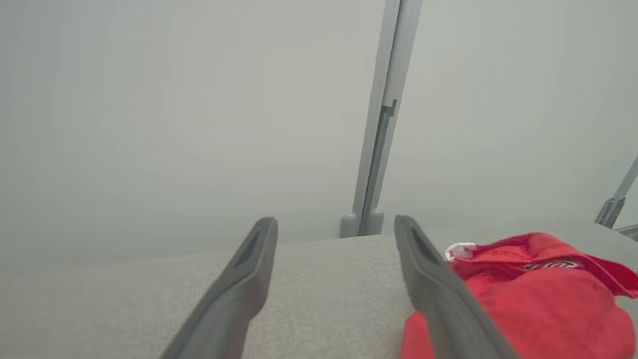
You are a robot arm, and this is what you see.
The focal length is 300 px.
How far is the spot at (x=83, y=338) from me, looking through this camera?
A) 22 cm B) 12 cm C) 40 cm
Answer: A)
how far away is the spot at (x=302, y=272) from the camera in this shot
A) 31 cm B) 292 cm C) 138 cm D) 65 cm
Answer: A)
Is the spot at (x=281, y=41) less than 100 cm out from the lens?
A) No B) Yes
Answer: B)
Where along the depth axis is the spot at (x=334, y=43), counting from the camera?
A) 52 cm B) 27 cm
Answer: A)
